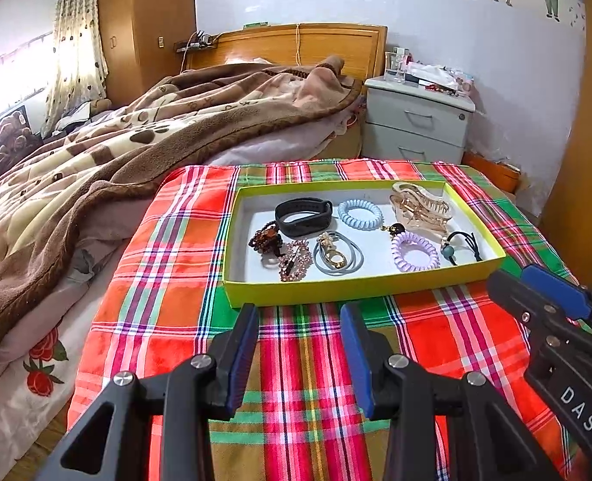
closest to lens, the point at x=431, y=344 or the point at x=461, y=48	point at x=431, y=344
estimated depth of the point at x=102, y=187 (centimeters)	37.0
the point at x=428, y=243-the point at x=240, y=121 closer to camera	point at x=428, y=243
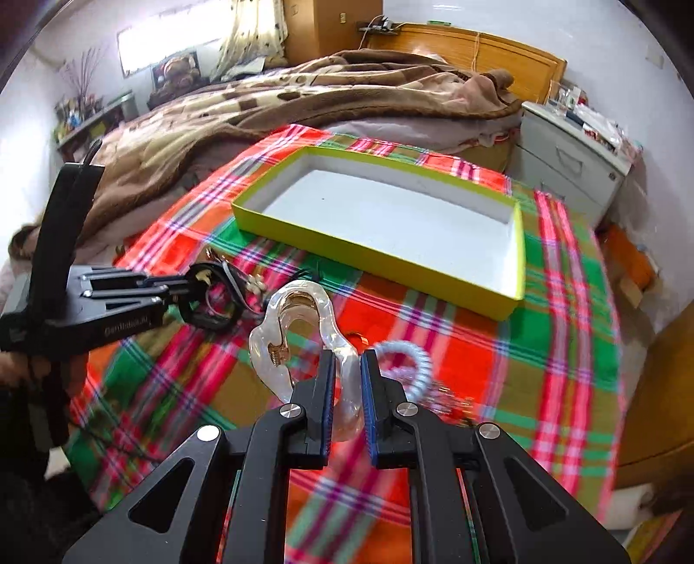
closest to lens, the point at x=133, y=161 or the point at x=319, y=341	point at x=319, y=341
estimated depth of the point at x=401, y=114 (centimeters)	52.6
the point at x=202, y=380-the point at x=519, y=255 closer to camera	point at x=202, y=380
